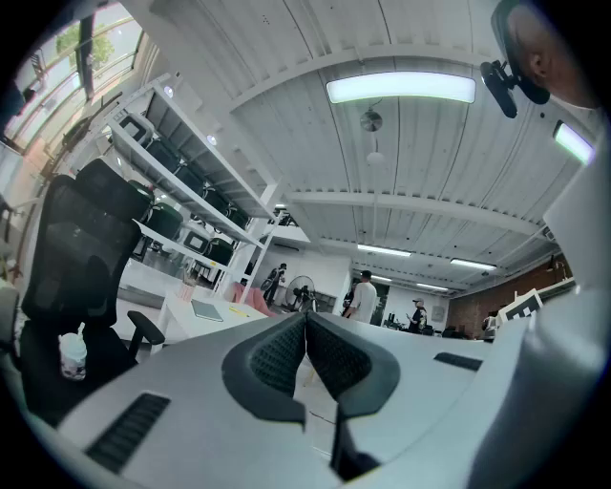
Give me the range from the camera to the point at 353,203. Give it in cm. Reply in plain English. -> The depth of the point at 353,203 is 246.2 cm.
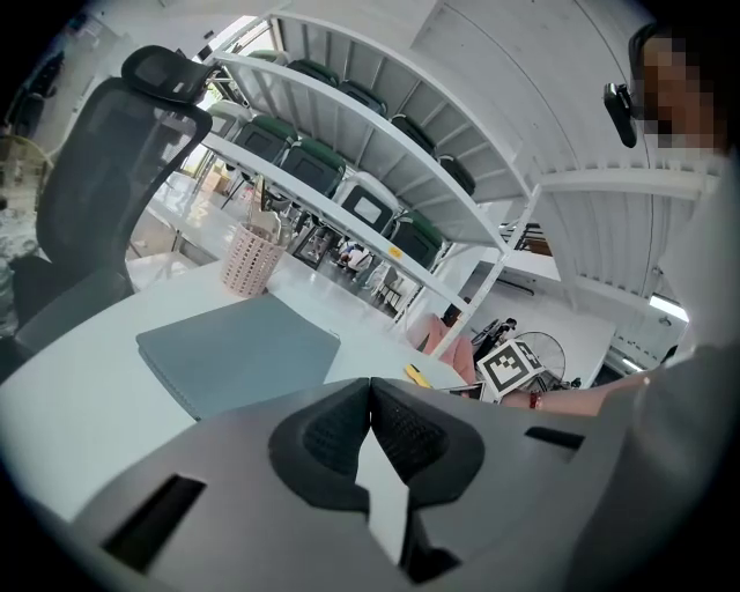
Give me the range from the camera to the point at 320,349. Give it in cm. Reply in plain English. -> The depth of the point at 320,349 is 25.3 cm.
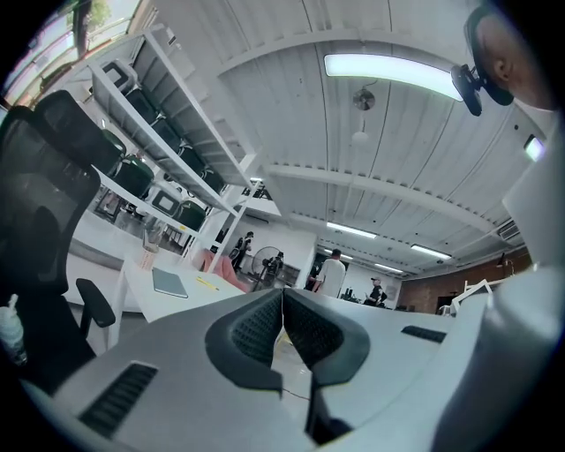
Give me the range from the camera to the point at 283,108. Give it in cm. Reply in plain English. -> The depth of the point at 283,108 is 158.4 cm.
